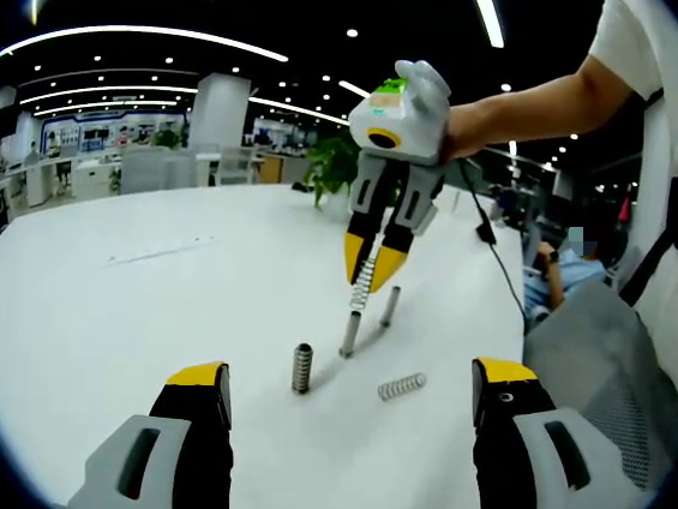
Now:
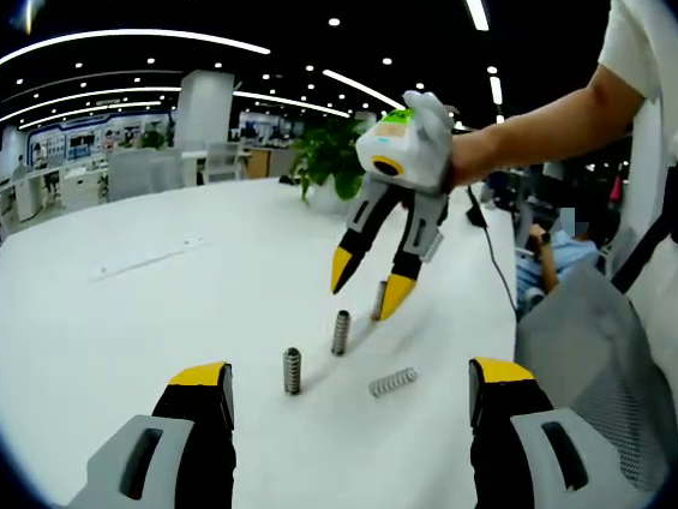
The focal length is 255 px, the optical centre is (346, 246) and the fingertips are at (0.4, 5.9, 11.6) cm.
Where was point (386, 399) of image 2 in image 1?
[394, 402]
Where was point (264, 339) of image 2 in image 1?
[270, 340]
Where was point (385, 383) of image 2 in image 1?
[394, 387]
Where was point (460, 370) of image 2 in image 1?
[465, 375]
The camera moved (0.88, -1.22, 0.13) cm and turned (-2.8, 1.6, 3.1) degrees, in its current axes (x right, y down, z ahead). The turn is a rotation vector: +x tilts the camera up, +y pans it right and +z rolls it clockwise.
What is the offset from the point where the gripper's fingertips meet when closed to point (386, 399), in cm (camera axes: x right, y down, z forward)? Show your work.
Match in image 1: (394, 402)
Lens distortion: too large to triangulate
Depth ~ 22.0 cm
Right of the camera ~ 3.9 cm
Down from the camera ~ 15.2 cm
From the fingertips = (right, down, depth) - fingertips = (3.9, 15.2, 22.0) - (0.4, 5.9, 11.6) = (3.5, 9.3, 10.4) cm
Would closing now pinch that exact spot? no
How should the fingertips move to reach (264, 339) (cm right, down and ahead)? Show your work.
Match in image 1: (270, 340)
Lens distortion: small
Without the rotation = (270, 340) rotated by (2.8, -1.6, -3.1) degrees = (268, 331)
Disparity in y = 331 - 339 = -8 px, too small to triangulate
Depth ~ 27.6 cm
Right of the camera ~ -9.7 cm
Down from the camera ~ 10.9 cm
From the fingertips = (right, down, depth) - fingertips = (-9.7, 10.9, 27.6) - (0.4, 5.9, 11.6) = (-10.1, 5.0, 16.0) cm
Would closing now pinch that exact spot? no
